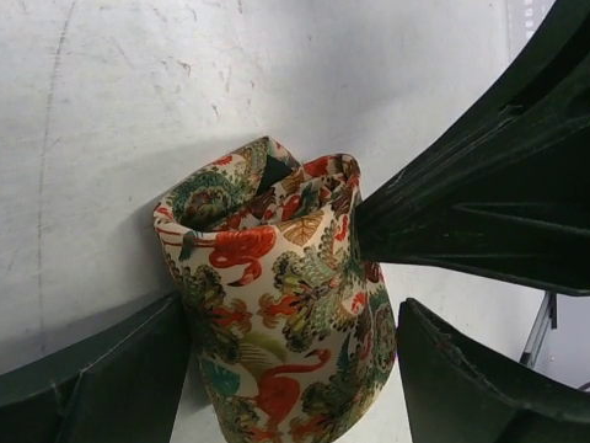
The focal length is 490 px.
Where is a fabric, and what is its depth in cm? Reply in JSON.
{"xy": [290, 315], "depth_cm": 12.5}
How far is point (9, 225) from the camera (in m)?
0.110
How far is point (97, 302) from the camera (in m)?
0.129
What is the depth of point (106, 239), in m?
0.131
